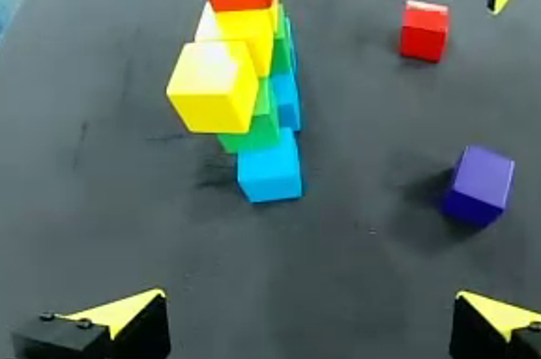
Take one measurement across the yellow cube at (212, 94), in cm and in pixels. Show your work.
Actual size ≈ 4.0 cm
Edge pixels: (212, 42), (212, 131)
Size in pixels = 131 − 42 = 89 px
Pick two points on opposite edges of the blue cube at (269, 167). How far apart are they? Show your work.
Actual size ≈ 3.1 cm
Edge pixels: (239, 172), (298, 163)
Size in pixels = √((298 − 239)² + (172 − 163)²) = 60 px
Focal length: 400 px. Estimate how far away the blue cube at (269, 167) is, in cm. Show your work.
Depth = focal length × actual size / size in pixels = 400 × 3.1 / 60 = 20.7 cm
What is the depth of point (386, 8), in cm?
29.9
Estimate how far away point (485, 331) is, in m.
0.080
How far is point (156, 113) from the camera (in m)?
0.268
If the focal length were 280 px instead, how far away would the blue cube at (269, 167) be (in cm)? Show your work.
Depth = focal length × actual size / size in pixels = 280 × 3.1 / 60 = 14.5 cm
